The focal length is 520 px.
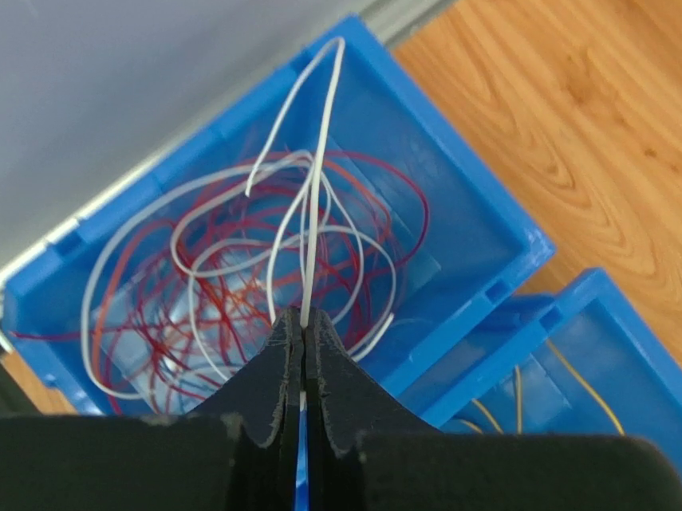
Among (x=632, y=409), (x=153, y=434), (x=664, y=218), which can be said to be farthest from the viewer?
(x=664, y=218)

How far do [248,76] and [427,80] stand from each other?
134 millimetres

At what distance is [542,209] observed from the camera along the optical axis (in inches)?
14.83

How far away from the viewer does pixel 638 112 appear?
398 millimetres

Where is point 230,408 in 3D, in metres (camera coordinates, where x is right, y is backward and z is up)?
(-0.017, -0.078, -0.024)

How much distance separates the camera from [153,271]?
0.312m

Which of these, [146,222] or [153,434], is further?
[146,222]

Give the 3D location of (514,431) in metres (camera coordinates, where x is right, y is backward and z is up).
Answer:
(0.116, -0.353, -0.118)

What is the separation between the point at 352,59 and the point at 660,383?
0.709 ft

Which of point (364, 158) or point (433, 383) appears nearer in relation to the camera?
point (433, 383)

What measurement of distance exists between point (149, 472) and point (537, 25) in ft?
1.432

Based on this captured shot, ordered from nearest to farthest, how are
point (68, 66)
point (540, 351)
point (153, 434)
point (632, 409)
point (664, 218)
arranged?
point (153, 434), point (68, 66), point (632, 409), point (540, 351), point (664, 218)

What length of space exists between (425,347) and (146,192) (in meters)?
0.144

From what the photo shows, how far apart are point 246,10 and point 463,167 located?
16.9 cm

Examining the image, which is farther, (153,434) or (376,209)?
(376,209)

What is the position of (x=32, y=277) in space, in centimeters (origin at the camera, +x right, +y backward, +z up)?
(-13.4, -21.4, -1.0)

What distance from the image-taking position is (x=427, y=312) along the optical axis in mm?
292

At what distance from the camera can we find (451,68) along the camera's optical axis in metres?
0.379

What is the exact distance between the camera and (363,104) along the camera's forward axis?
279 millimetres

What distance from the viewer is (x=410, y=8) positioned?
0.410 meters

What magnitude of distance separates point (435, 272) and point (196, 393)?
0.572 feet

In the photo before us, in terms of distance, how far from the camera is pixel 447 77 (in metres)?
0.378

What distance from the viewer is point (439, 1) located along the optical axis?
40.2cm
